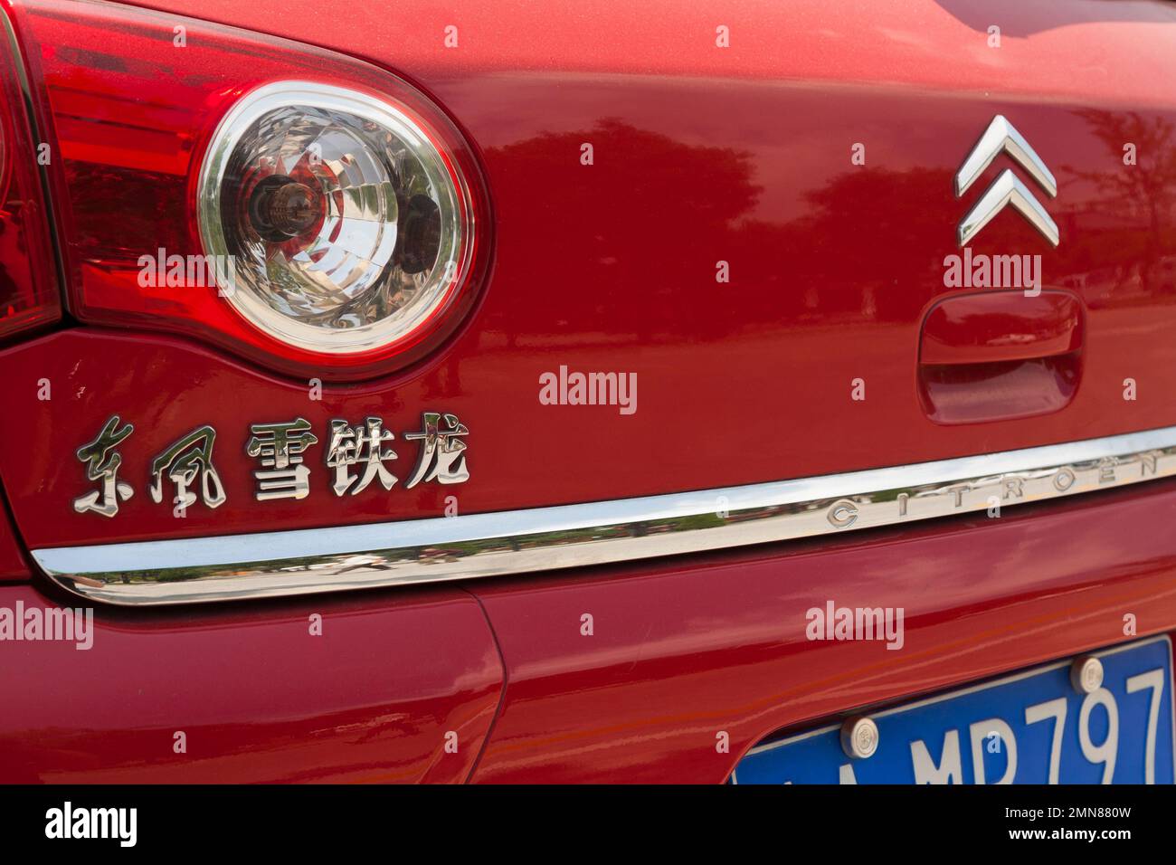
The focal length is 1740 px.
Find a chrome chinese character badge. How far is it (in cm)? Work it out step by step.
Position in the image: (105, 470)
Opposite edges: (99, 512), (113, 415)
Apparent size = √((113 - 99)² + (512 - 415)²) = 98 px
Real size ≈ 3.4 cm
Distance from the camera = focal length · real size / apparent size = 1740 · 3.4 / 98 = 60.4 cm
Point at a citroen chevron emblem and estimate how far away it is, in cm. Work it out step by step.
Position in the image: (1004, 183)
Opposite edges: (992, 118), (1050, 242)
Apparent size = √((1050 - 992)² + (242 - 118)²) = 137 px
Real size ≈ 5.8 cm
Distance from the camera = focal length · real size / apparent size = 1740 · 5.8 / 137 = 73.7 cm
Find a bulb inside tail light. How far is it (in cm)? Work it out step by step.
Position in the image: (329, 218)
Opposite edges: (233, 108), (423, 321)
Apparent size = √((423 - 233)² + (321 - 108)²) = 285 px
Real size ≈ 10.3 cm
Distance from the camera = focal length · real size / apparent size = 1740 · 10.3 / 285 = 62.9 cm
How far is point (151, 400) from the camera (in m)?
0.610
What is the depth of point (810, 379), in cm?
71.5
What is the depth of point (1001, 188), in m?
0.740
